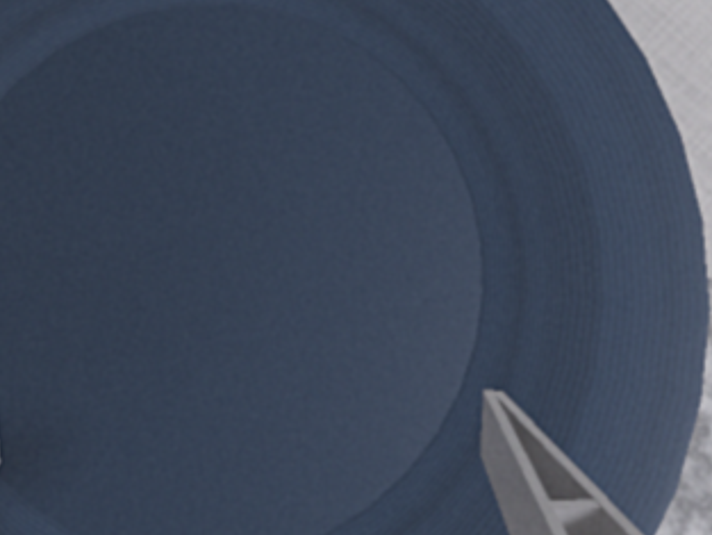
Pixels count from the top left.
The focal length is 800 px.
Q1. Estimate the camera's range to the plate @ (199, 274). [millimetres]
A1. 213 mm.

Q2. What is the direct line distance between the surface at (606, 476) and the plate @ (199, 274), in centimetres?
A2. 11 cm.

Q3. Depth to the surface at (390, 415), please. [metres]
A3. 0.21 m.

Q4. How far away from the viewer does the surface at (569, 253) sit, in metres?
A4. 0.21 m.

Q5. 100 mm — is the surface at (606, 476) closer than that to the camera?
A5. No.

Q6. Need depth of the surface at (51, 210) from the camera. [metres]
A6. 0.21 m.

